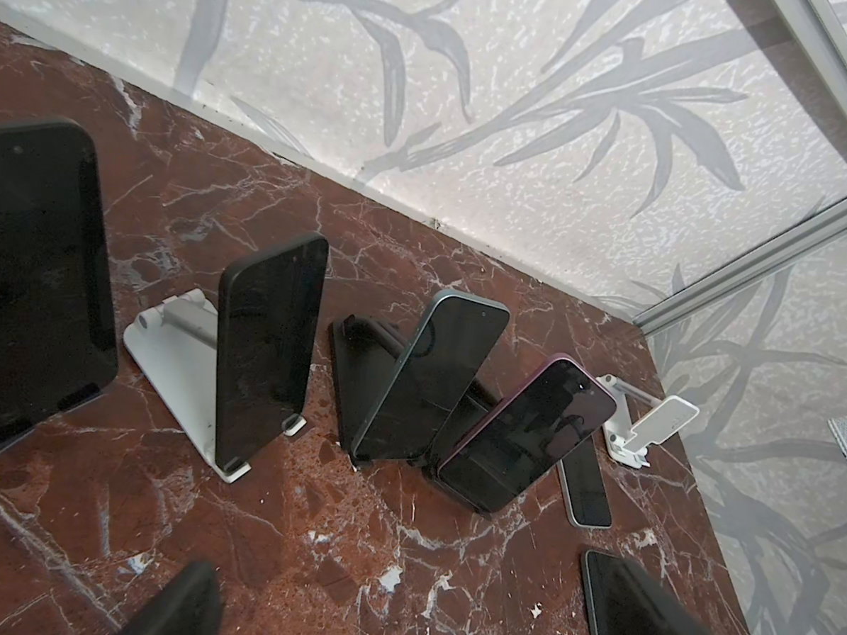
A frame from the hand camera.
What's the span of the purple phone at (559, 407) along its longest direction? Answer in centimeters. 14.8 cm
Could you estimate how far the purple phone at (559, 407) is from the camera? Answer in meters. 0.373 m
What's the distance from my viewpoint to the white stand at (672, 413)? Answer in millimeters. 583 mm
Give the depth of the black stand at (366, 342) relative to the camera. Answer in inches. 17.4 in
